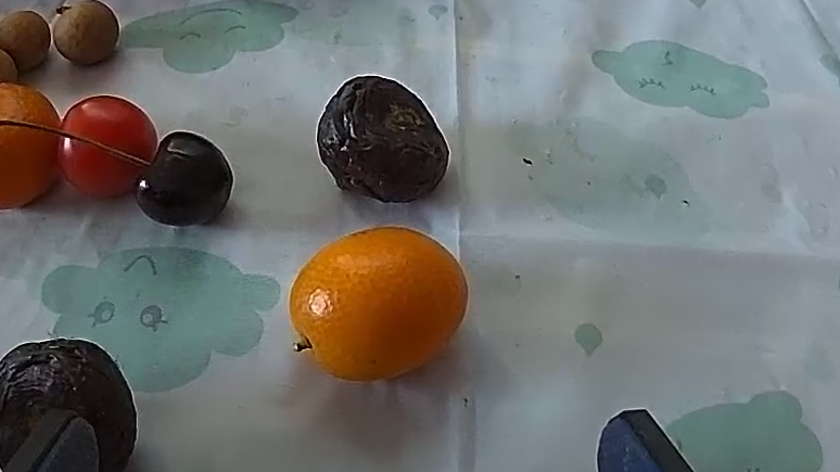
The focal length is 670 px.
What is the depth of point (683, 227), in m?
0.185
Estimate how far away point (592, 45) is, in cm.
23.6
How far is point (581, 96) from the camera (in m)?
0.218
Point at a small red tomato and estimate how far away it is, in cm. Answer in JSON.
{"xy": [109, 119], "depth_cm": 18.6}
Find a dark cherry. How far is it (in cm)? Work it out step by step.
Position in the image: (187, 183)
Opposite edges: (166, 223), (208, 140)
Apparent span = √((208 − 166)² + (223 − 140)²) = 93 px
Actual span ≈ 2.6 cm
Distance = focal length × actual span / apparent span = 670 × 2.6 / 93 = 18.7 cm
